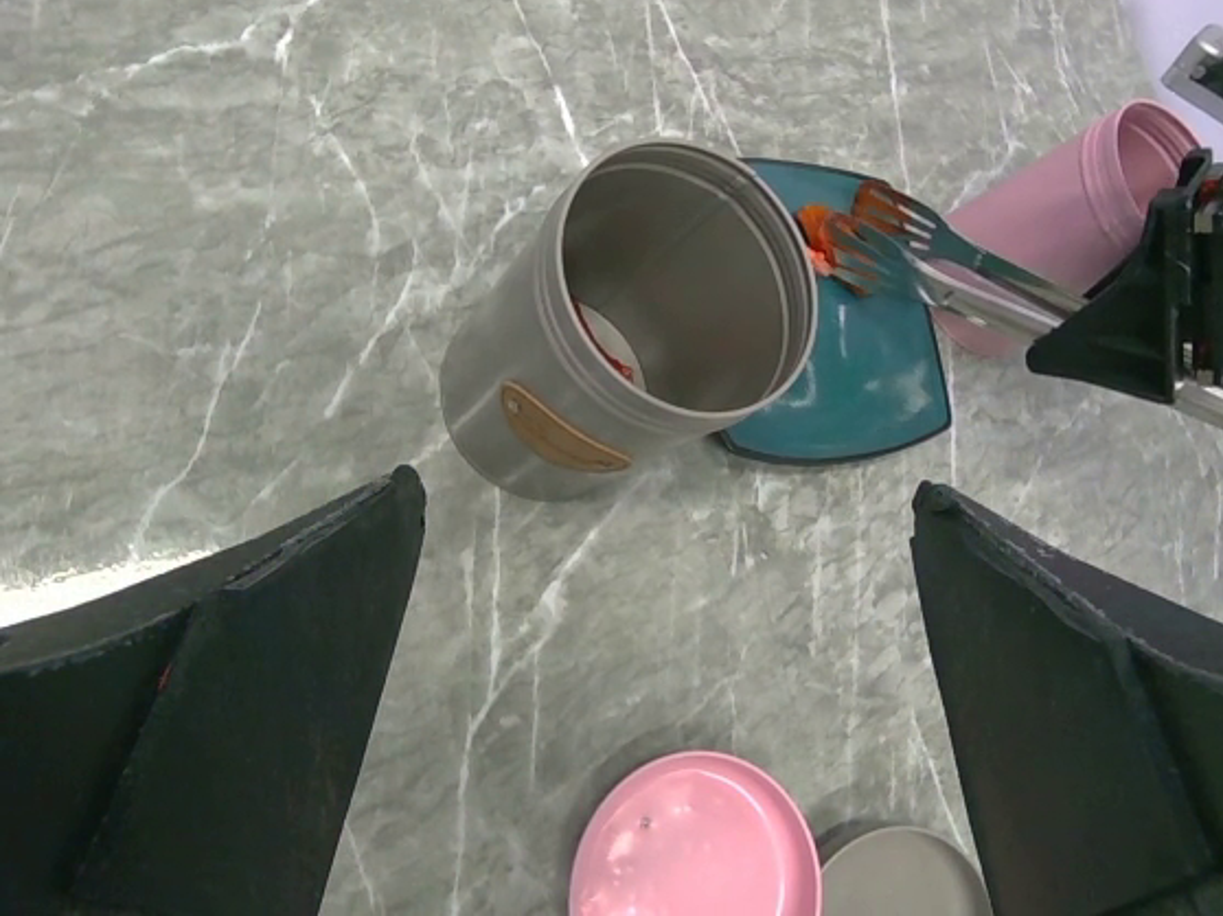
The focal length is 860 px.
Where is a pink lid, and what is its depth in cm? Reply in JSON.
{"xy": [698, 838], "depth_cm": 39.2}
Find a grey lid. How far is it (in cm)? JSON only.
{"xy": [899, 871], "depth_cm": 43.3}
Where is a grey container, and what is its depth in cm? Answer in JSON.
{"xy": [669, 242], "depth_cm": 37.1}
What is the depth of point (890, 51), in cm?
64.1
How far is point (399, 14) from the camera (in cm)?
44.7
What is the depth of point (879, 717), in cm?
47.0
